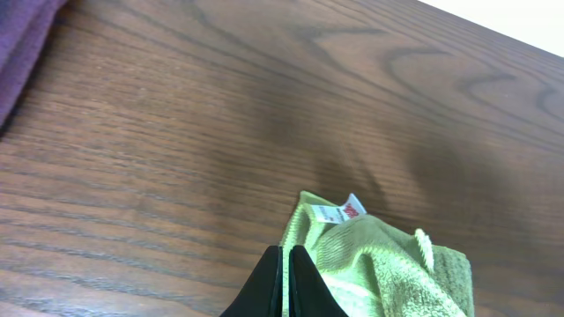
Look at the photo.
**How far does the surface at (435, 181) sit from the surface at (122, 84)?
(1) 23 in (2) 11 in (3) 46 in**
2

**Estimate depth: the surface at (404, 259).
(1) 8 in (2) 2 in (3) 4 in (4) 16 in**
1

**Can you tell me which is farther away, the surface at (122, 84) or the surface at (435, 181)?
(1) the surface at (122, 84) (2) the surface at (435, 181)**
2

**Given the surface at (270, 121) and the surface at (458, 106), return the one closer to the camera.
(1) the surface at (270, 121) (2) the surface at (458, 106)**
1

